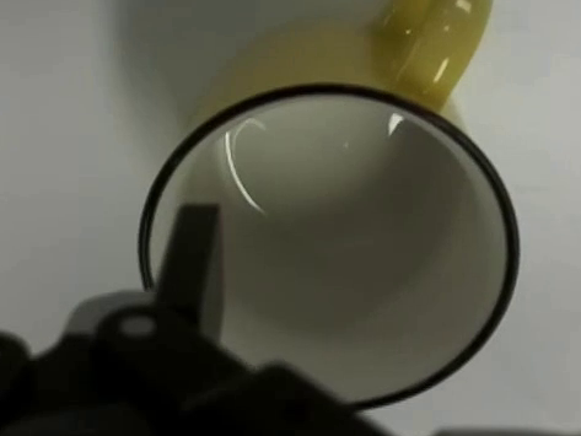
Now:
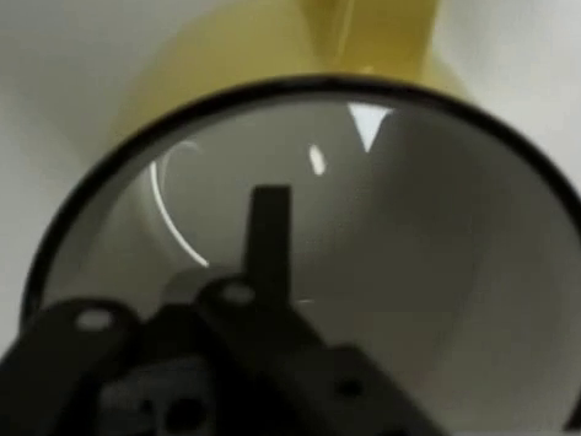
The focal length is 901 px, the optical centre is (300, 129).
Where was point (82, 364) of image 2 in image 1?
on the gripper
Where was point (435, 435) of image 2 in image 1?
on the gripper
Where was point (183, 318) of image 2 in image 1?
on the gripper
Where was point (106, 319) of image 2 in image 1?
on the gripper
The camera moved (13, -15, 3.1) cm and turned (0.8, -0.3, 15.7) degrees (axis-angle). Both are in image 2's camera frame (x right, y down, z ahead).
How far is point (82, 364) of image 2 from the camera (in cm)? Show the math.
Match in image 1: it moves with the camera, so can't triangulate
Depth: about 10.6 cm
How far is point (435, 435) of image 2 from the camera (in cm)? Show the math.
Match in image 1: it moves with the camera, so can't triangulate
Depth: about 8.9 cm
